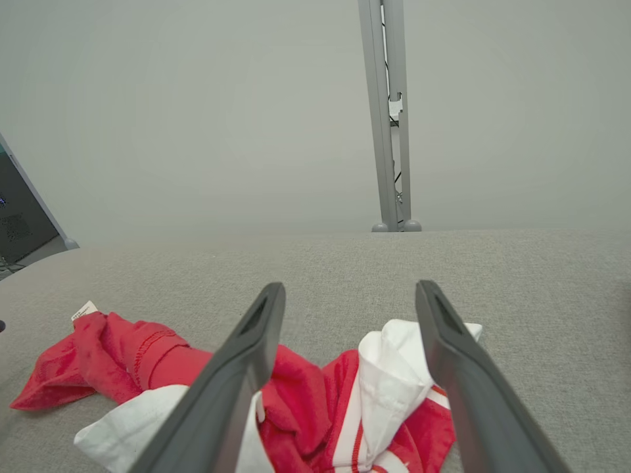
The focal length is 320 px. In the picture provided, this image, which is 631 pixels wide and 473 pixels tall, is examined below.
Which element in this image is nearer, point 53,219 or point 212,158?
point 212,158

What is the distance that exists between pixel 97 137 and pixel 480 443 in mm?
1003

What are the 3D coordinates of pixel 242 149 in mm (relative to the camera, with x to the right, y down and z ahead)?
(-160, -191, 750)

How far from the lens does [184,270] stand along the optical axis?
43.5 centimetres

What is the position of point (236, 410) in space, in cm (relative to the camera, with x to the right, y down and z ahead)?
(-1.7, 3.7, 6.7)

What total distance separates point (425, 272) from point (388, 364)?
16.4cm

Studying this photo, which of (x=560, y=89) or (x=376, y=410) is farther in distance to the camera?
(x=560, y=89)

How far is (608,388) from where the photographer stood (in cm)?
18.0

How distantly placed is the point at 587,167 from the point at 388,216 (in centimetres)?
39.0

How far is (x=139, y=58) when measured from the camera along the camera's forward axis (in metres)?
0.716

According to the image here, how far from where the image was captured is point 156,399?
16.5 centimetres

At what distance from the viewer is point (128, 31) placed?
694mm

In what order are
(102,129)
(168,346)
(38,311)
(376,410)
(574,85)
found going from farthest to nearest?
1. (102,129)
2. (574,85)
3. (38,311)
4. (168,346)
5. (376,410)

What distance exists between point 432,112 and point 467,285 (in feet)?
1.394

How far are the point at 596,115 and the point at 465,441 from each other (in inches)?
27.23

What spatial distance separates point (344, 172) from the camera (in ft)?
2.320

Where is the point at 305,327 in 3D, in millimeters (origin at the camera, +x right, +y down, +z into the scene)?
(-9, 81, 285)

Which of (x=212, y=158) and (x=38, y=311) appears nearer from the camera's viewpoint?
(x=38, y=311)

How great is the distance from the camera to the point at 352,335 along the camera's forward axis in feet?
0.869

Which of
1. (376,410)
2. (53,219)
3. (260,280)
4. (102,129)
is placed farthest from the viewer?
(53,219)

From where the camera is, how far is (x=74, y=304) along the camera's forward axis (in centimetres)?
41.2

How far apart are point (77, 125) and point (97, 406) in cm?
81.3

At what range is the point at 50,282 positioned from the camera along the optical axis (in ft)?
1.631
